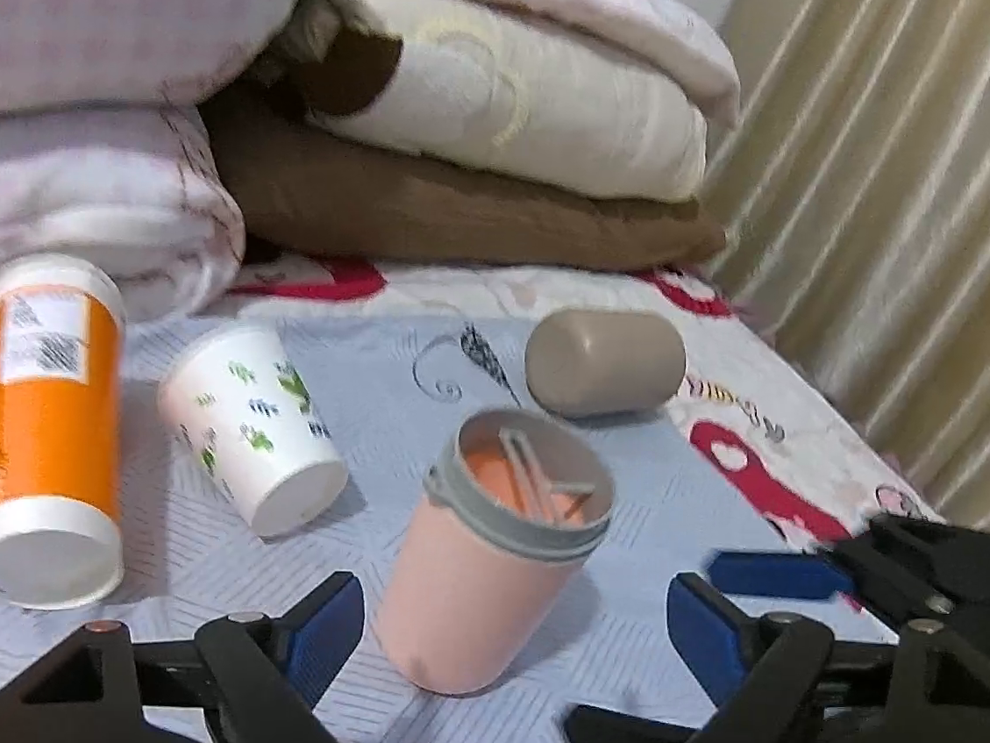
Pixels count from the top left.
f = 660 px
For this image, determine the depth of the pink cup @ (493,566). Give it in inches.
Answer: ~8.1 in
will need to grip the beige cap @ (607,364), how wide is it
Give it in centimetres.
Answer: ~7.7 cm
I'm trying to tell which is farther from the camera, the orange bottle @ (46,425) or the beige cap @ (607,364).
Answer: the beige cap
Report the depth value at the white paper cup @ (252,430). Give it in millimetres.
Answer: ~265 mm
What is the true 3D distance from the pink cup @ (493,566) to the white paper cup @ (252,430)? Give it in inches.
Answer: ~5.0 in
